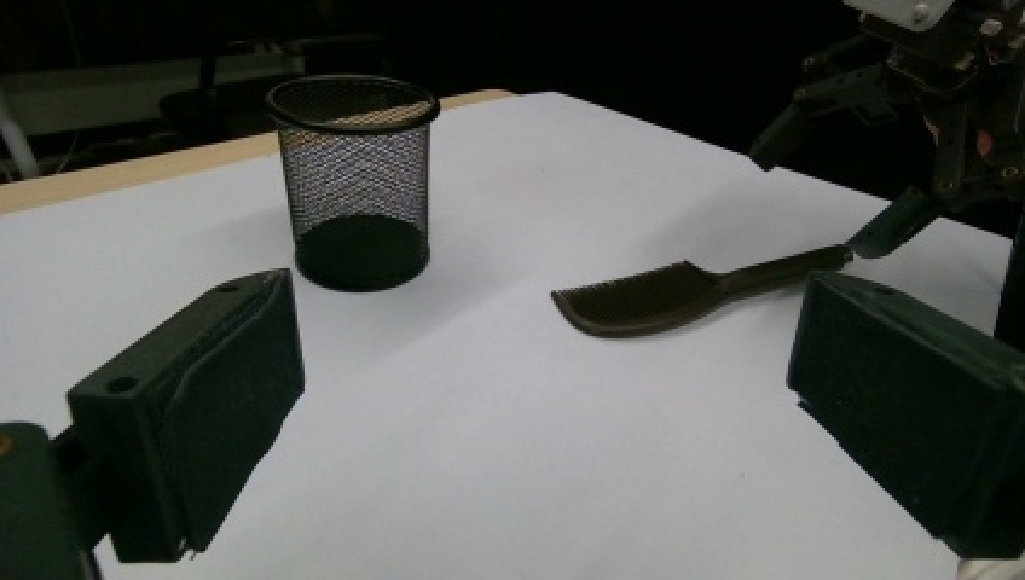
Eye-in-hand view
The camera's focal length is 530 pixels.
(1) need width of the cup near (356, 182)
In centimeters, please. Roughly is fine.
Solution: Approximately 7 cm
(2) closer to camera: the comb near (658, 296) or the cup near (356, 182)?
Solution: The cup
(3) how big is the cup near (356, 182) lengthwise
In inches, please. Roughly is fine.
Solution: Approximately 5 in
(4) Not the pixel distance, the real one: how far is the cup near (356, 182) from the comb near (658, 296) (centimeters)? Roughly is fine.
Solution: Approximately 19 cm
